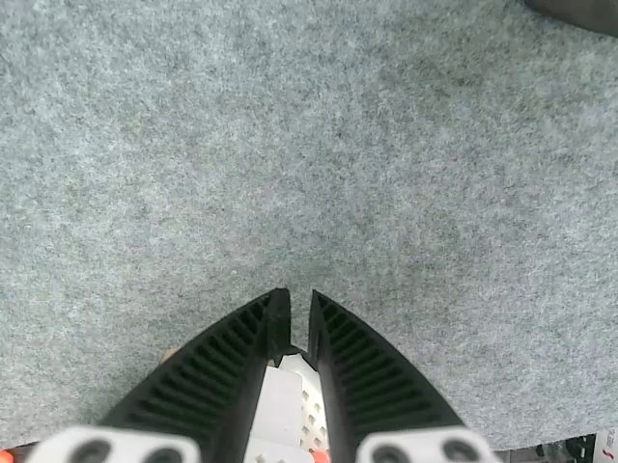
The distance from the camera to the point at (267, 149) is 0.199 m.
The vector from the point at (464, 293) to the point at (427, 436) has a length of 0.159 m.
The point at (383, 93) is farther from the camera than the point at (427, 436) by 0.113 m.
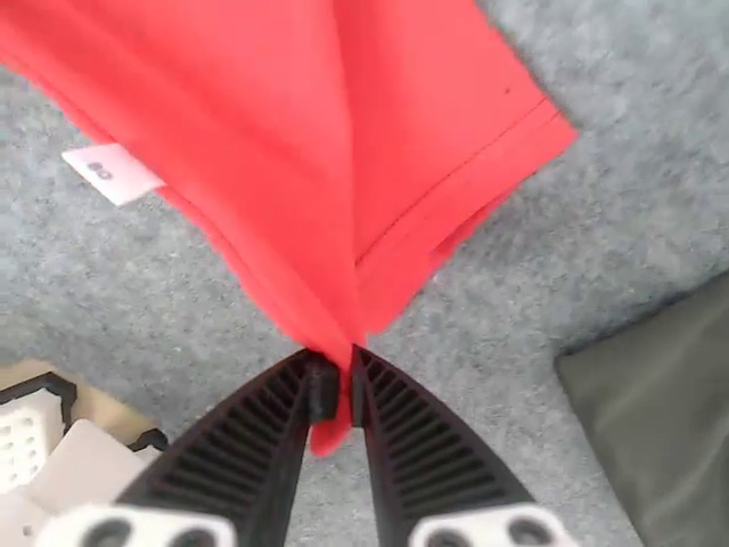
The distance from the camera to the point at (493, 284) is 0.231 m.
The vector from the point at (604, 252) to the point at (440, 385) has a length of 0.097 m.
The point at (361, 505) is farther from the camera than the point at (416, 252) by 0.072 m.
